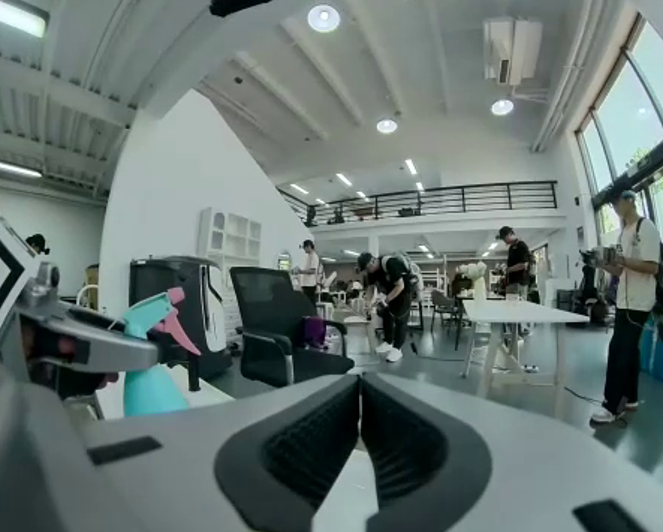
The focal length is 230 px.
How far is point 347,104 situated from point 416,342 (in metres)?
5.91

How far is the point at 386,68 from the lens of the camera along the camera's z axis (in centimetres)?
397.2

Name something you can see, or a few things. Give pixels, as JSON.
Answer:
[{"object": "bottle", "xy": [156, 373]}]

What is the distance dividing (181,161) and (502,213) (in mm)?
6087

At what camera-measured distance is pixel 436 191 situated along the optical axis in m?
5.35

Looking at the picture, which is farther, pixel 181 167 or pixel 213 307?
pixel 181 167

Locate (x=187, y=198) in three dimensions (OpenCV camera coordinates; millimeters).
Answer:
(-1898, -863, 2721)

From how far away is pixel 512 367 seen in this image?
92.3 centimetres

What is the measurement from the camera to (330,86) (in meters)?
4.91

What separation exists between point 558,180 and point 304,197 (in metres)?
8.22

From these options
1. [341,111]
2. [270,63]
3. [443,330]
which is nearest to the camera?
[443,330]

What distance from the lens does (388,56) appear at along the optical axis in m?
3.73

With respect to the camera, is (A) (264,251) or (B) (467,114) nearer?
(A) (264,251)

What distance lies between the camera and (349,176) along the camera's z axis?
24.148ft

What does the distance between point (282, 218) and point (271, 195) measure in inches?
18.73

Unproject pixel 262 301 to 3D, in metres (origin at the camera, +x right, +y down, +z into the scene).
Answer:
(-0.398, 0.205, 1.290)

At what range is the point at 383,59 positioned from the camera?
149.45 inches

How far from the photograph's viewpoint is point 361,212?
672.0cm
